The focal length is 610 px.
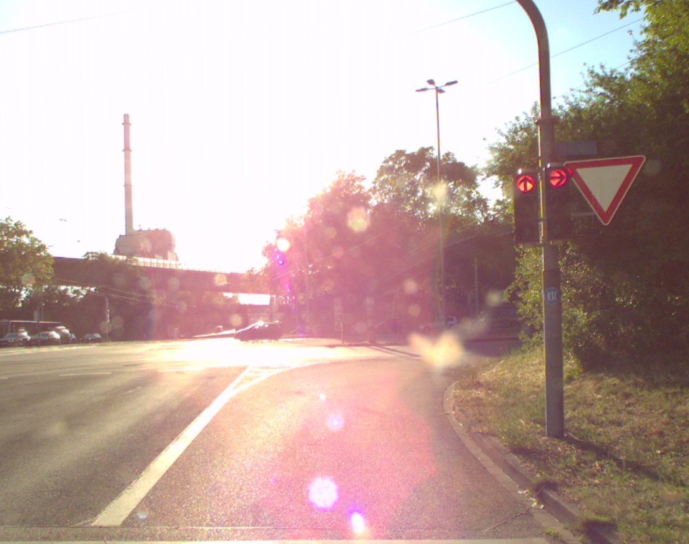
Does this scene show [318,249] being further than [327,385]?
Yes

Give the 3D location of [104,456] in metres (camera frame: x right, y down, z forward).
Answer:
(-2.75, 2.08, 6.54)

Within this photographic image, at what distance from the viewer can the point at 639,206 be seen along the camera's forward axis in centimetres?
910

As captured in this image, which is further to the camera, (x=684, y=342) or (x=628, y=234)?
(x=684, y=342)

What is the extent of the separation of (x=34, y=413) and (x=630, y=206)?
10067 mm

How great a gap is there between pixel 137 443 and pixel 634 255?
7.50 metres

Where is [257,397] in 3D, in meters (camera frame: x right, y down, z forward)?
(-1.77, 2.45, 11.64)

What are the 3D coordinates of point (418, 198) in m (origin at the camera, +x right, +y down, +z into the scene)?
(8.42, -8.53, 74.41)

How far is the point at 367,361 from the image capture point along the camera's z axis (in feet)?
69.0

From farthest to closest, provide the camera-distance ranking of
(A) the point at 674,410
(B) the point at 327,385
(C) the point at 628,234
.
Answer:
(B) the point at 327,385, (C) the point at 628,234, (A) the point at 674,410

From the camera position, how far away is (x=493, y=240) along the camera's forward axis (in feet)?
140

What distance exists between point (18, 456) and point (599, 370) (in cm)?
912

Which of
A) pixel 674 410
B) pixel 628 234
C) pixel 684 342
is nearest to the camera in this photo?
pixel 674 410

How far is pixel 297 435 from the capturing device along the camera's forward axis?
25.7ft

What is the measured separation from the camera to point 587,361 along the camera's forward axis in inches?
444

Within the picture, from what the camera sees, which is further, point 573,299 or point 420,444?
point 573,299

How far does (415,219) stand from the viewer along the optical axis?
3156 inches

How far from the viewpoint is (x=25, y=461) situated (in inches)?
248

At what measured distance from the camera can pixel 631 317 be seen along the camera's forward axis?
32.8ft

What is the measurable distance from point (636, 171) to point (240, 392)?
8.17 metres

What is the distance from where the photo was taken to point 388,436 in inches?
306

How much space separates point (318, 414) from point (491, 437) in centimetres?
328

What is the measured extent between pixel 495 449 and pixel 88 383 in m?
11.6
